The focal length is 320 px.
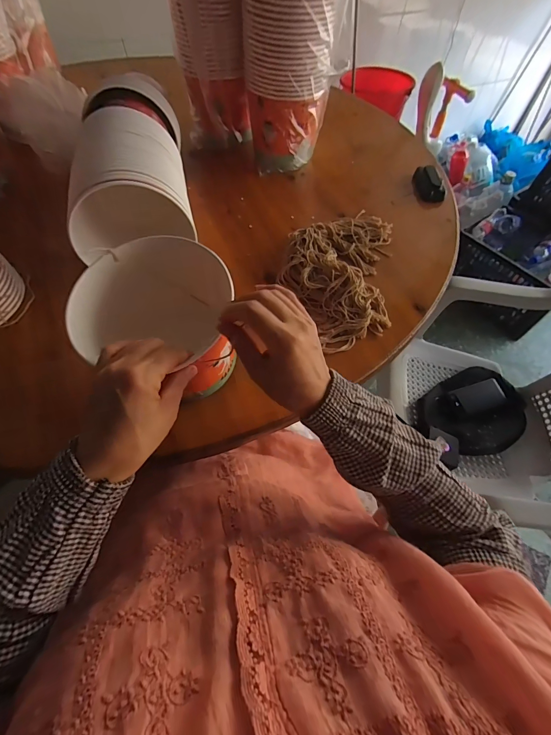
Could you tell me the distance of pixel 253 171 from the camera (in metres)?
0.716

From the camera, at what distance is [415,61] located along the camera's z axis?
1.635 metres

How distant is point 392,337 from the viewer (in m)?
0.479

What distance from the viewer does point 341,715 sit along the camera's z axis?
17.5cm

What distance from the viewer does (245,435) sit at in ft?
1.313

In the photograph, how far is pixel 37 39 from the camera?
728 mm

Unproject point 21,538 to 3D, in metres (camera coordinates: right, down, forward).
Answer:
(-0.176, 0.119, 0.223)

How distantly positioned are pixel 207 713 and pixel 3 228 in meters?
0.778

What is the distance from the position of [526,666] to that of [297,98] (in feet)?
2.612

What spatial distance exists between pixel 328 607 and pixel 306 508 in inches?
6.57

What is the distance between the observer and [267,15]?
0.513m

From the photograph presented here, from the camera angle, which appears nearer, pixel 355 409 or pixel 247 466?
pixel 355 409

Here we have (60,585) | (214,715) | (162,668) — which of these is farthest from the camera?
(60,585)

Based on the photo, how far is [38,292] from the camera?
1.681 feet

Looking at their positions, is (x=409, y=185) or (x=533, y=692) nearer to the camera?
(x=533, y=692)

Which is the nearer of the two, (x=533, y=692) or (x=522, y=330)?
(x=533, y=692)

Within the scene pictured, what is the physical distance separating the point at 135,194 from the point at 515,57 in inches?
97.90

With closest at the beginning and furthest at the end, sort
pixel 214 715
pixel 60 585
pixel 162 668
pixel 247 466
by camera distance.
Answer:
pixel 214 715 < pixel 162 668 < pixel 60 585 < pixel 247 466

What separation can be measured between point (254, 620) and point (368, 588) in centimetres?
8.7

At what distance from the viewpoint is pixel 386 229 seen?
1.945ft

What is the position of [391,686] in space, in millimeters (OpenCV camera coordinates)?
(67, 183, 185)

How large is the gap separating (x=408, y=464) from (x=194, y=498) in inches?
9.00

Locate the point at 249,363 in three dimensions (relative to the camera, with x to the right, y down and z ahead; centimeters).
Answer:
(-2.3, -0.4, 28.7)
